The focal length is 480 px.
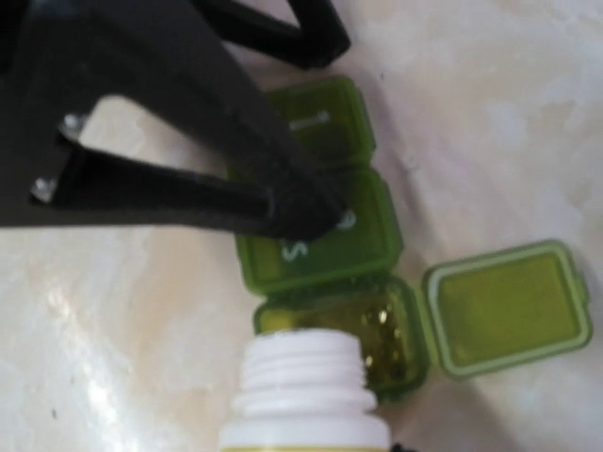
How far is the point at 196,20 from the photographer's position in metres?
0.074

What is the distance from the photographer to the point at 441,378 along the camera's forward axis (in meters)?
0.128

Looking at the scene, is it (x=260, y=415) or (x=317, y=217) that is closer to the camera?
(x=260, y=415)

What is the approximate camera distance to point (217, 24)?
0.155 meters

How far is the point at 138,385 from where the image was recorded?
138 mm

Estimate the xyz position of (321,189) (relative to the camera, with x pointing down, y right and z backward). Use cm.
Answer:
(-0.8, 0.5, -10.4)

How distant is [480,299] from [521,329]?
13 millimetres

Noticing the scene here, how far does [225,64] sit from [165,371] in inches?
3.80

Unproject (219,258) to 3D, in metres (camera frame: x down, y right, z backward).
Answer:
(0.010, -0.024, -0.148)

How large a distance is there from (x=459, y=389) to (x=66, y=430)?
119mm

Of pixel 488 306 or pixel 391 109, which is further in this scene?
pixel 391 109

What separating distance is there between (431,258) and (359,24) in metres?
0.092

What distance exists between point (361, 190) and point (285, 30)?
0.070 m

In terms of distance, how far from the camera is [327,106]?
13.2 centimetres

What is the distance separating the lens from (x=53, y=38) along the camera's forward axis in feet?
0.184

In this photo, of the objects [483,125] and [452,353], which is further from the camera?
[483,125]

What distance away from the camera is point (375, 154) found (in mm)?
153

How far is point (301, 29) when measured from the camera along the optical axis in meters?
0.154

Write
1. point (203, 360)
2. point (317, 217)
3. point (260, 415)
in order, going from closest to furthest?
point (260, 415), point (317, 217), point (203, 360)

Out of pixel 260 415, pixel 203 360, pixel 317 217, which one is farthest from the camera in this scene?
pixel 203 360

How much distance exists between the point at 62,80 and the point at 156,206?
4.3 centimetres

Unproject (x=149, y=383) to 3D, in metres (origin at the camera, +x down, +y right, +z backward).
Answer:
(0.047, -0.044, -0.138)

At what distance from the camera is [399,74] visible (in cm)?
16.2
